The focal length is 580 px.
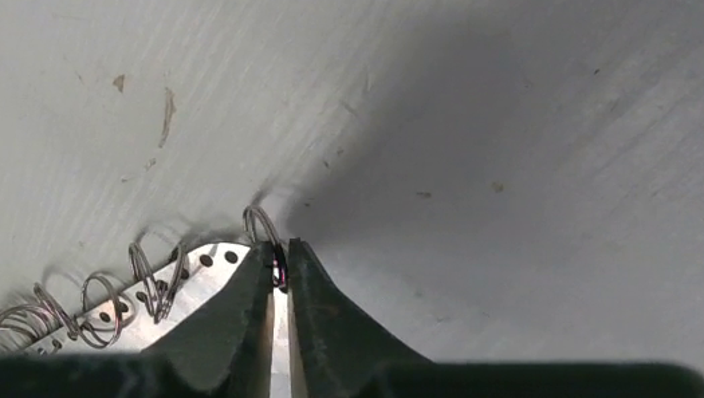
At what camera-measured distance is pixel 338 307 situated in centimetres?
9.9

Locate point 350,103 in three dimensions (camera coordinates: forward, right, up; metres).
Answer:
(0.137, -0.001, 0.023)

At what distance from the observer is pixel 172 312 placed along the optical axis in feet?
0.59

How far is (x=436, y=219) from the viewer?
5.68 inches

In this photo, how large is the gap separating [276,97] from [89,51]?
56 millimetres

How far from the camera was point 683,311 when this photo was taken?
139 millimetres

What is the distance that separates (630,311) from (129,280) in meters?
0.14

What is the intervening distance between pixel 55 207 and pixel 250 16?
0.09 metres

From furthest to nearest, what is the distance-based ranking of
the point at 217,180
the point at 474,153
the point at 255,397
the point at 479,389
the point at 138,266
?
the point at 138,266, the point at 217,180, the point at 474,153, the point at 255,397, the point at 479,389

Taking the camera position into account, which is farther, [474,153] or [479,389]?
[474,153]

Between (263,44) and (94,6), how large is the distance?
0.159ft

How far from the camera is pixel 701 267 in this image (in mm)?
133

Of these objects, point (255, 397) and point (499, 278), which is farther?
point (499, 278)

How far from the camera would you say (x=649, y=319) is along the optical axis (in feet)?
0.47

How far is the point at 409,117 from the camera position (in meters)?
0.14

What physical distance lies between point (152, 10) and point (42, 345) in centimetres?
13.9

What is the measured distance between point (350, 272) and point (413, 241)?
0.066 feet

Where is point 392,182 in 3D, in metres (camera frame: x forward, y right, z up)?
(0.143, 0.009, 0.004)

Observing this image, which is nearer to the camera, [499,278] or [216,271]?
[499,278]

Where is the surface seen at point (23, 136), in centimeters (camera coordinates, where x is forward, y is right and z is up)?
(16.7, -10.1, 1.9)

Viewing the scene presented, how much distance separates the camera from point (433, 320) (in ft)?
0.52

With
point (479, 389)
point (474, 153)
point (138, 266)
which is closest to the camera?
point (479, 389)

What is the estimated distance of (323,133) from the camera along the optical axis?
0.467 ft
